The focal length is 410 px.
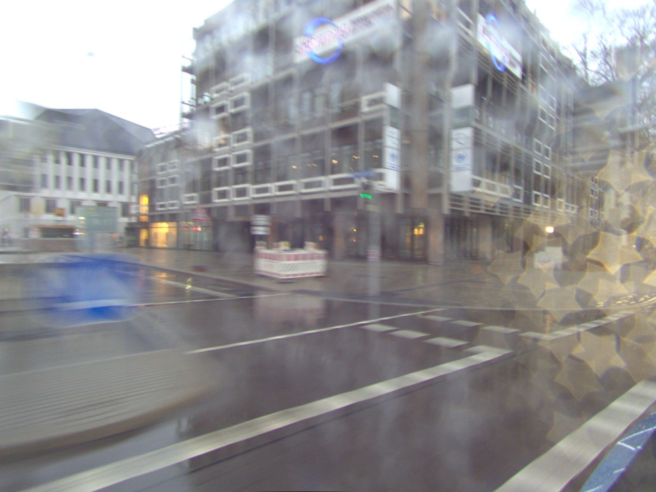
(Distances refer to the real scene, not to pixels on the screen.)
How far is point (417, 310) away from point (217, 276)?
9.07 m

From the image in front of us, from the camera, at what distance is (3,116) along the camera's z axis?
5772 millimetres

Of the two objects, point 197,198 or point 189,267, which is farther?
point 197,198

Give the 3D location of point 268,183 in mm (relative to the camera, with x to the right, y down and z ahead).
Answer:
(-4172, -4223, 28233)

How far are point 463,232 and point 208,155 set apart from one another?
2400 centimetres

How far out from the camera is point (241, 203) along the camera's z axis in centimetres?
3187

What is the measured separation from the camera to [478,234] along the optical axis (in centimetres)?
3535

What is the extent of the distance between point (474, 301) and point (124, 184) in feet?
195

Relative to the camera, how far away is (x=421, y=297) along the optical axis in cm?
1163

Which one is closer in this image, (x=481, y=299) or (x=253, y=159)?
(x=481, y=299)

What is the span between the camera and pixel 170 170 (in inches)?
1688

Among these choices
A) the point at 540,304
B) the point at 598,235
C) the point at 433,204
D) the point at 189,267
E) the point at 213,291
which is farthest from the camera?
the point at 598,235

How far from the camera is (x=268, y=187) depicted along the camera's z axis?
29.8 metres

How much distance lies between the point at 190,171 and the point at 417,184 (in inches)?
972

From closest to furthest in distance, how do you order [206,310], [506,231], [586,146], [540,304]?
[206,310]
[540,304]
[586,146]
[506,231]

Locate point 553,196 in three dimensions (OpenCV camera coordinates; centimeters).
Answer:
(2191, -469, 4100)

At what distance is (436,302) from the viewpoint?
1090cm

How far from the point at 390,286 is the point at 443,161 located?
12.9 metres

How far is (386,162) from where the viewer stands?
2031 cm

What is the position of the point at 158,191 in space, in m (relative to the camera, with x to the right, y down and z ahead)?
(-19.26, -5.92, 45.08)

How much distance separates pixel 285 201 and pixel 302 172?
270cm

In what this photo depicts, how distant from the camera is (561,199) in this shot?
126ft

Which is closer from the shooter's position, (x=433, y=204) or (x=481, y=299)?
(x=481, y=299)
